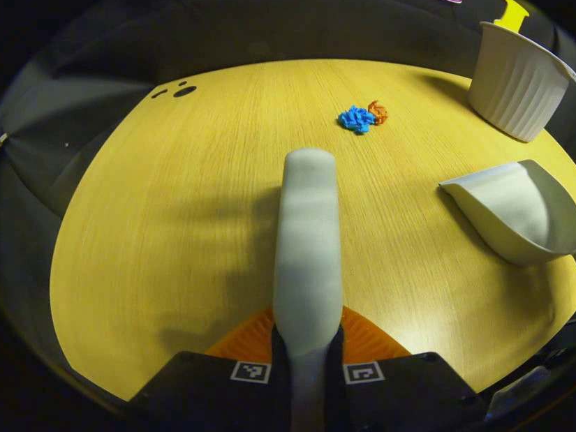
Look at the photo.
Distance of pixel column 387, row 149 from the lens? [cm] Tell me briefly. Somewhere near 23.9 centimetres.
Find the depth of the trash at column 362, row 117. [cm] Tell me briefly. Maybe 24.6 centimetres.
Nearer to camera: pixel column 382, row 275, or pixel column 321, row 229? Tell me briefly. pixel column 321, row 229
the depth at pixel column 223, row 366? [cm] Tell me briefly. Its depth is about 6.7 centimetres.
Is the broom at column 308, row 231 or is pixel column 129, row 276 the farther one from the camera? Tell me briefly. pixel column 129, row 276
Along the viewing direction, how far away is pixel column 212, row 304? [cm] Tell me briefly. It's 16.4 centimetres away.
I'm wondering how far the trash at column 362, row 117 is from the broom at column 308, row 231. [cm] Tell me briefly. Close to 21.4 centimetres.
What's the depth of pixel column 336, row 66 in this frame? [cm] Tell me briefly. Roughly 39.3 centimetres from the viewpoint.
